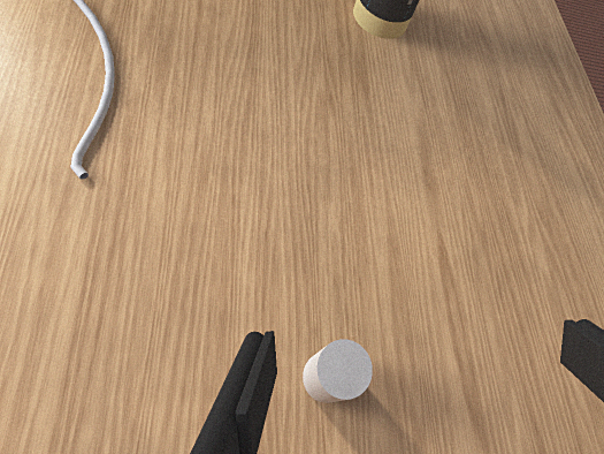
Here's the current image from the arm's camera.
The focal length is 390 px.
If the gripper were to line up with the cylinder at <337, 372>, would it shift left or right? left
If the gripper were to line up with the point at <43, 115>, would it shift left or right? left
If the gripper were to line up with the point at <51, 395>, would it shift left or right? left
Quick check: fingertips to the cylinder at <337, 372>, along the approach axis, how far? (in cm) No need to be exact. 5
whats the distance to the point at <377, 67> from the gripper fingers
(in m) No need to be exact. 0.26
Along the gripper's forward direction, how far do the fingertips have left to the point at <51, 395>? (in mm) 54
